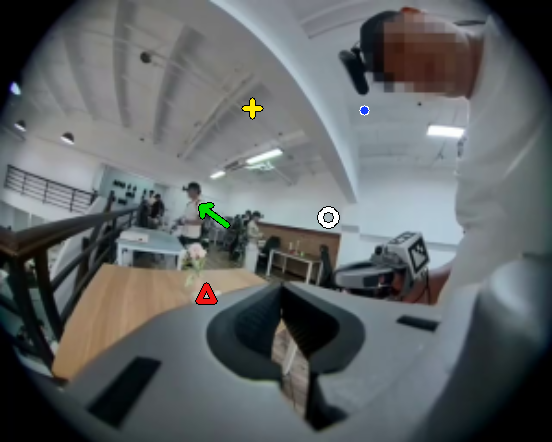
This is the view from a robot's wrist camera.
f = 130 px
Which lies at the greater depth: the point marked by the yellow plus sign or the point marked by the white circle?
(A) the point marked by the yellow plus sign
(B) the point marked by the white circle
B
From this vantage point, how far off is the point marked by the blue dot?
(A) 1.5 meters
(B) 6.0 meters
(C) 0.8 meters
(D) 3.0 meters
A
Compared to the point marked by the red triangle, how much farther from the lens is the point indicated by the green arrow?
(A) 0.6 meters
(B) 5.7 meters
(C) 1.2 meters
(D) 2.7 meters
C
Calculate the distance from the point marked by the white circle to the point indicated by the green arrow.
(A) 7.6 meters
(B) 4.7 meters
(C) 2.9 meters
C
